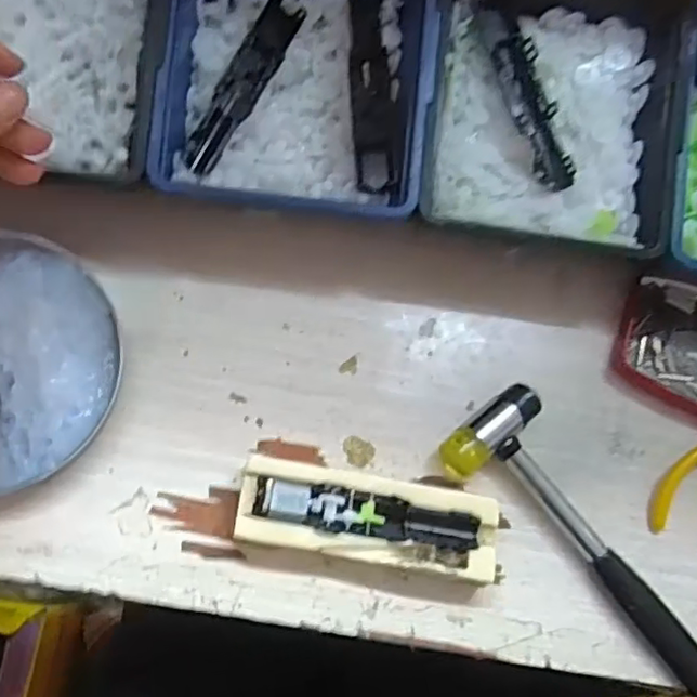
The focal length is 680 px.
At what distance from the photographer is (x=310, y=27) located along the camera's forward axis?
42.2cm

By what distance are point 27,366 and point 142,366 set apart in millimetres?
61

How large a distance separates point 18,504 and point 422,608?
0.737 feet

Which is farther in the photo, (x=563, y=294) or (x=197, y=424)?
(x=563, y=294)

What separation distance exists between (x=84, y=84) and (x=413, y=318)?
9.13 inches

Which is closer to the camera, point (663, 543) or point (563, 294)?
point (663, 543)

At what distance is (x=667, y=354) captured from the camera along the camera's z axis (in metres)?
0.44

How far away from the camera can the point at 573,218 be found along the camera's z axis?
415mm

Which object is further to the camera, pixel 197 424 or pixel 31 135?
pixel 197 424

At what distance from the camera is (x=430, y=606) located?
36.7 centimetres

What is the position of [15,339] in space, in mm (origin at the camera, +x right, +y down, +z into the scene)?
(-178, -5, 352)

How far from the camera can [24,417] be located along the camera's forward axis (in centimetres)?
34.7

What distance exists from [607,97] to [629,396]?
177 millimetres

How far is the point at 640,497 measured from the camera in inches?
16.17

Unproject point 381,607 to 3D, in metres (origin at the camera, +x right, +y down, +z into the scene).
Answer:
(0.018, 0.141, 0.361)

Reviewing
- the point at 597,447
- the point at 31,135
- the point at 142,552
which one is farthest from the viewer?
the point at 597,447

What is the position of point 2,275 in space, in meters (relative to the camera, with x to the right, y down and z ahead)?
(-0.194, -0.041, 0.370)

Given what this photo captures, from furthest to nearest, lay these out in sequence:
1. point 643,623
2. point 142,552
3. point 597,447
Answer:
point 597,447
point 643,623
point 142,552

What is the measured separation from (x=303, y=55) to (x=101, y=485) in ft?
0.91

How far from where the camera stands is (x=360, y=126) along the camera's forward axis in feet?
1.30

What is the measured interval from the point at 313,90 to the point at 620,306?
22.9cm

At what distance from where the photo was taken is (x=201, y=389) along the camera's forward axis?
0.38 metres

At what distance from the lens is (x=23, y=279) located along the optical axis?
36.7 cm
